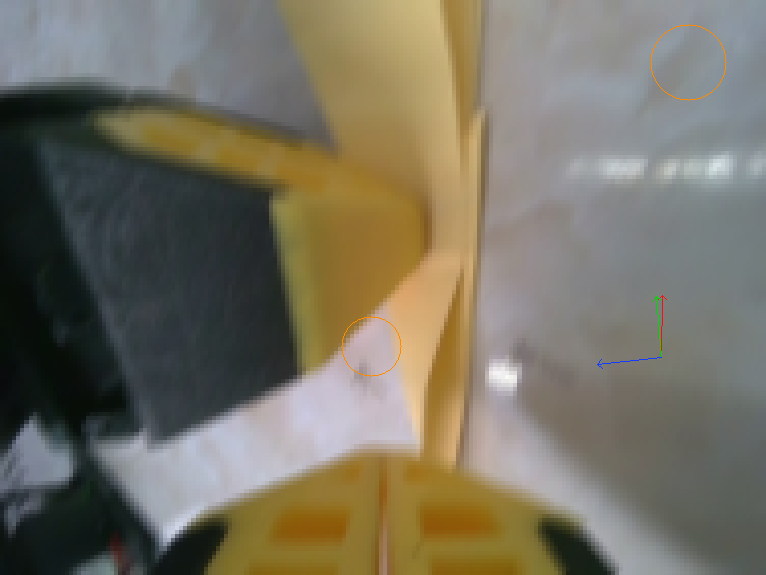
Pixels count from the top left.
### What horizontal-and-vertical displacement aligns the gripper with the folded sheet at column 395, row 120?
right 0 cm; up 6 cm

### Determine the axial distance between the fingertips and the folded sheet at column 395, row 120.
4 cm

